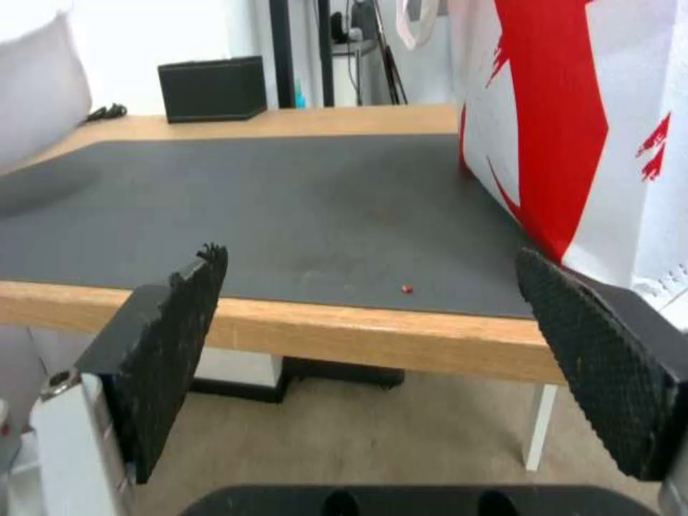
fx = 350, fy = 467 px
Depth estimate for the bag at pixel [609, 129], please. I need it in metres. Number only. 0.182
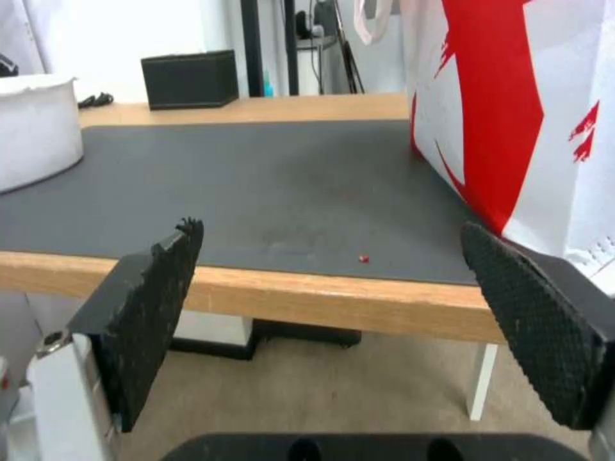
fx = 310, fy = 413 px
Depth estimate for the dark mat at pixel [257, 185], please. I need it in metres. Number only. 0.389
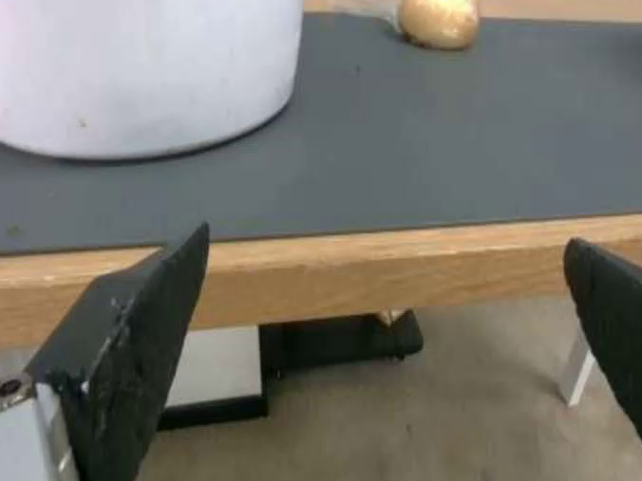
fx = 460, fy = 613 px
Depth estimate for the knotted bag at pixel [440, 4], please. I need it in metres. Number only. 0.429
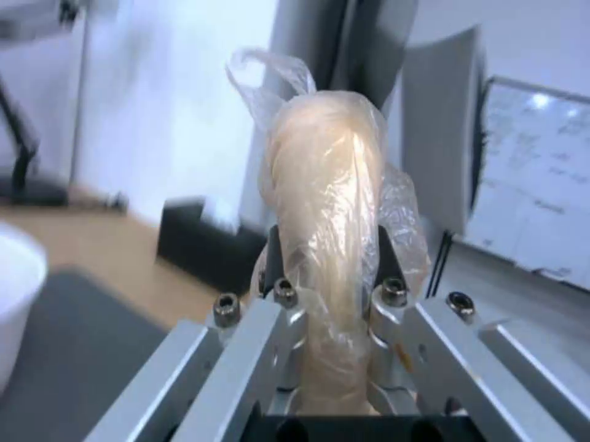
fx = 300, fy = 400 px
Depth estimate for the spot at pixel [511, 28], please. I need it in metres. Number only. 2.343
